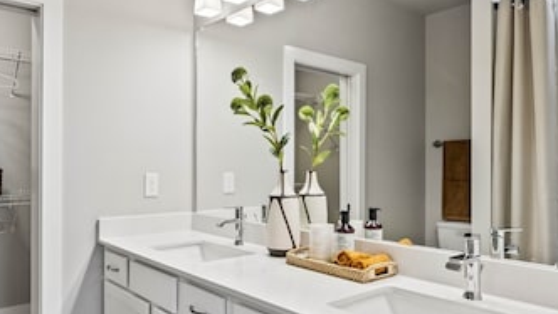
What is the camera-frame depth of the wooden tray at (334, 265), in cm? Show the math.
Edge pixels: (287, 263), (397, 269)
Physical size across the line of sight ≈ 35.5 cm
Size in the image = √((397 - 287)² + (269 - 263)²) = 110 px
Focal length ≈ 490 px
Depth = focal length × physical size / size in the image = 490 × 35.5 / 110 = 158.1 cm
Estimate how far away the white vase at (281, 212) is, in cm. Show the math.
Edge pixels: (282, 169), (284, 256)
Physical size across the line of sight ≈ 34.6 cm
Size in the image = √((284 - 282)² + (256 - 169)²) = 87 px
Depth = focal length × physical size / size in the image = 490 × 34.6 / 87 = 194.9 cm
